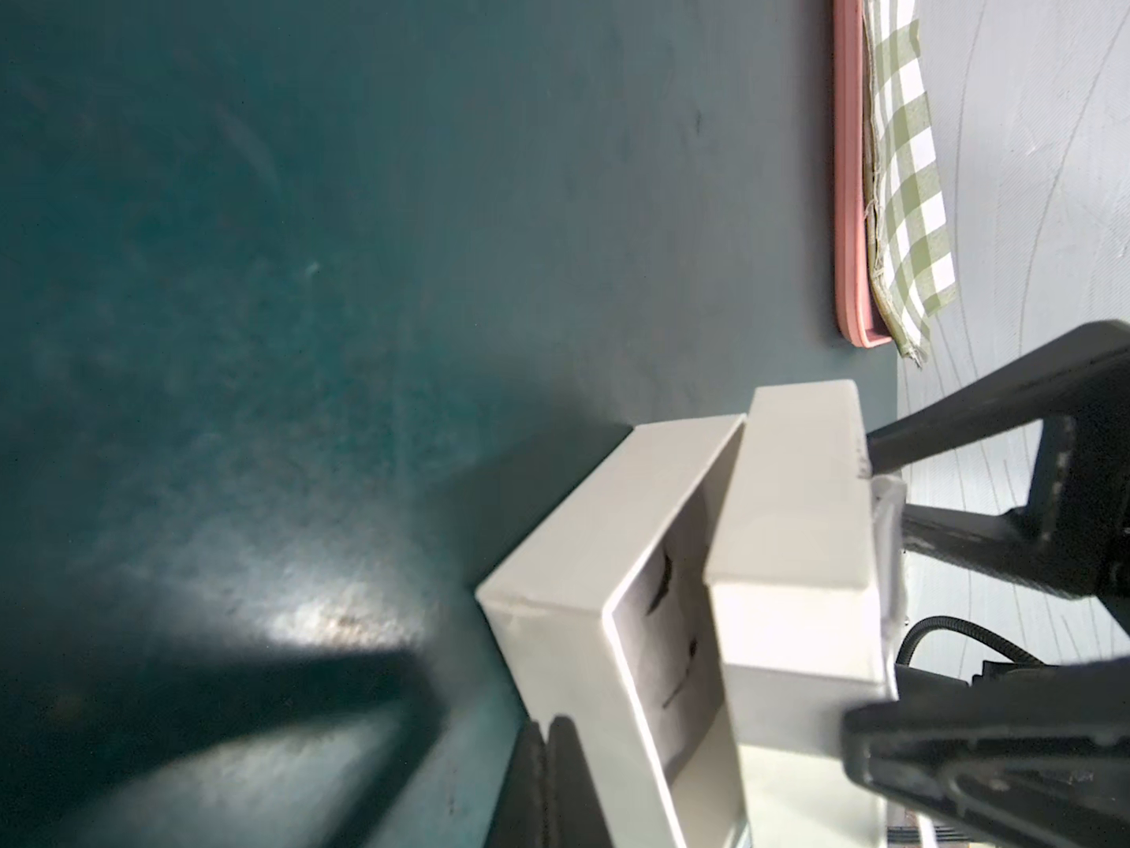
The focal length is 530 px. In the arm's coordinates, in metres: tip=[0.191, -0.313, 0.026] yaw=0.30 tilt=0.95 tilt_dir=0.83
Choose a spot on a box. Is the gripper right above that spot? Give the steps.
Box: pixel (790, 573)
Spot straight below the gripper: (477, 723)
Offset right in the picture ≈ 0.021 m
Offset up in the picture ≈ 0.033 m
Picture right, in the arm's axes = (cos(yaw), sin(yaw)) = (cos(0.30), sin(0.30)) = (0.955, 0.296)
Picture up, in the arm's axes = (-sin(yaw), cos(yaw)) = (-0.296, 0.955)
Move = offset right × picture right + offset up × picture up = 0.021 × (0.955, 0.296) + 0.033 × (-0.296, 0.955) = (0.010, 0.038) m
Goal = tip + move = (0.191, -0.313) + (0.010, 0.038) = (0.201, -0.275) m
Distance to move = √(0.010² + 0.038²) = 0.039 m
Lined up (within 0.02 m)? 0.039 ≥ 0.02, so no
